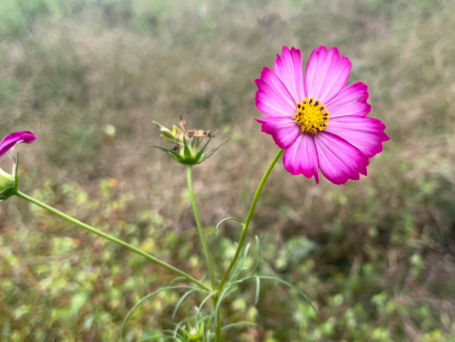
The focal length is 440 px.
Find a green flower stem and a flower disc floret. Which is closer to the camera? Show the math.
Green flower stem: pixel (113, 241), depth ≈ 18.5 cm
Flower disc floret: pixel (312, 116), depth ≈ 20.9 cm
Comparison: 18.5 < 20.9
Closer to the camera: green flower stem
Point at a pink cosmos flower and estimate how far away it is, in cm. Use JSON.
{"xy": [319, 116], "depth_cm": 21.1}
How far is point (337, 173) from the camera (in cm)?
19.9
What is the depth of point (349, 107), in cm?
21.1
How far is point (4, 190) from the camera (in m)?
0.198
